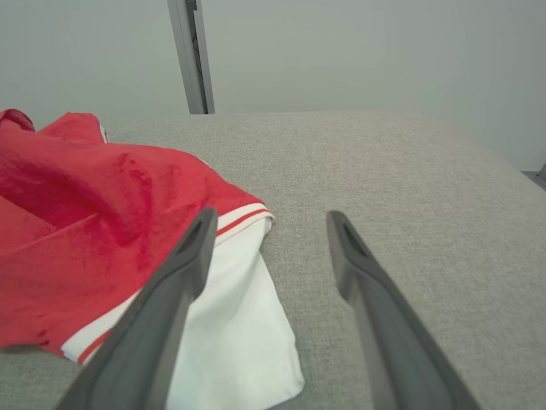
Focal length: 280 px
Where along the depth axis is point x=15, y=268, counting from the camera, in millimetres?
Roughly 147 millimetres from the viewpoint.
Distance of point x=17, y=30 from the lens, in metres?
Point x=17, y=30 sits about 0.561 metres away.
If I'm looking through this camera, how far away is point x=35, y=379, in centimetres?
Its depth is about 13.8 centimetres.
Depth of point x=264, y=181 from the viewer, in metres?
Somewhere near 0.257 metres.
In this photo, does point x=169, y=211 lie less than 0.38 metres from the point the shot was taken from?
Yep
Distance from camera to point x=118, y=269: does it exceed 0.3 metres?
Nope
